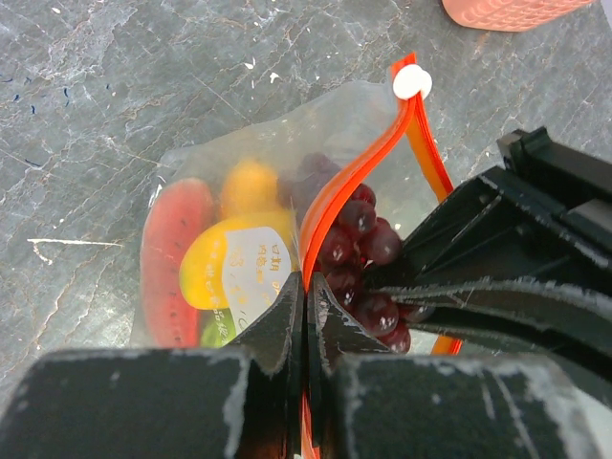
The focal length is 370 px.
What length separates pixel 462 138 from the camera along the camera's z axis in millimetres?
442

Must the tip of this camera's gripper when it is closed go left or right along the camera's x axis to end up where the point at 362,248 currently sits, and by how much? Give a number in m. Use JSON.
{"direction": "right", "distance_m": 0.026}

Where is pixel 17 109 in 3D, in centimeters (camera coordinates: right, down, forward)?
(-23.0, -9.3, 28.9)

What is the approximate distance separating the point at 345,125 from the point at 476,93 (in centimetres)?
18.8

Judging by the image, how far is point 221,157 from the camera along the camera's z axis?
0.342 metres

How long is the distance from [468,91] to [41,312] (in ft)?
1.605

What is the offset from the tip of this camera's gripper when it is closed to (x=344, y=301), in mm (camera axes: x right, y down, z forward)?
(17, 12, 12)

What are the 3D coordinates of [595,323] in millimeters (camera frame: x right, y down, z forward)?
(75, 25, 98)

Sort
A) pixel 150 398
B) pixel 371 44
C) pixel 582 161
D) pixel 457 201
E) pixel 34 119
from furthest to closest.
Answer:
pixel 371 44 > pixel 34 119 > pixel 457 201 > pixel 582 161 > pixel 150 398

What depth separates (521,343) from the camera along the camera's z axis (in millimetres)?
132

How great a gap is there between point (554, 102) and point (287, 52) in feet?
1.228

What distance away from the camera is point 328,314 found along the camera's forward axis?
98mm

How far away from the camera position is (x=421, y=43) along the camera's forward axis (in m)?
0.420

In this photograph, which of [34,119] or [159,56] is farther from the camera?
[159,56]

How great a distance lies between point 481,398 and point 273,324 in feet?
0.213

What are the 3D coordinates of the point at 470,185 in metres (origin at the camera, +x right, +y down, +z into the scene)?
(0.070, -0.019, 0.163)

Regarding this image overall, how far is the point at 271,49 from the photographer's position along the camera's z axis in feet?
1.179

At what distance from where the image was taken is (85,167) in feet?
1.004

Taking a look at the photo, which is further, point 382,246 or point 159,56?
point 159,56

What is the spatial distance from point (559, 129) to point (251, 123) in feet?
1.385

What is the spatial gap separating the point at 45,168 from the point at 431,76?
0.395 m

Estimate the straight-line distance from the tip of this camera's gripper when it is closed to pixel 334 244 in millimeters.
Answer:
24

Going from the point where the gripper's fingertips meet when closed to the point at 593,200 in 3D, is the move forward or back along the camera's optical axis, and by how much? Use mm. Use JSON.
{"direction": "back", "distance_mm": 29}

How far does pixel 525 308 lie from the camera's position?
0.119 metres

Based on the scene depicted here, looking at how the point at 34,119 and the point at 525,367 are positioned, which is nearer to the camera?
the point at 525,367

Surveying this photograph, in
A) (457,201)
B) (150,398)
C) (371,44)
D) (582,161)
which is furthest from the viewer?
(371,44)

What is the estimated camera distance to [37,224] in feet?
0.966
